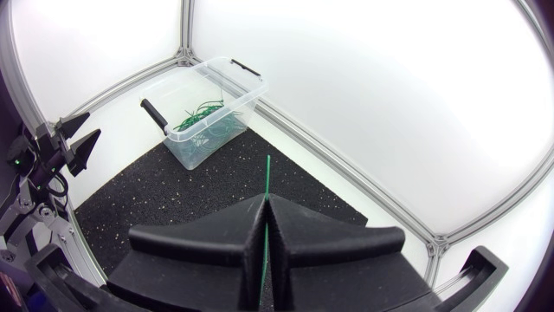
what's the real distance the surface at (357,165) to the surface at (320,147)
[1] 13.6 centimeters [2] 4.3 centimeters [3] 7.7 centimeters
1
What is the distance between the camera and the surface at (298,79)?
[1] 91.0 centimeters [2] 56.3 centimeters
2
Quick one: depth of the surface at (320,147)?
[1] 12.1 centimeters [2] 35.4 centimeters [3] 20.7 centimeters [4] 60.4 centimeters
4
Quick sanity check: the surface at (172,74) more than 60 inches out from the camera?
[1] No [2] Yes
1
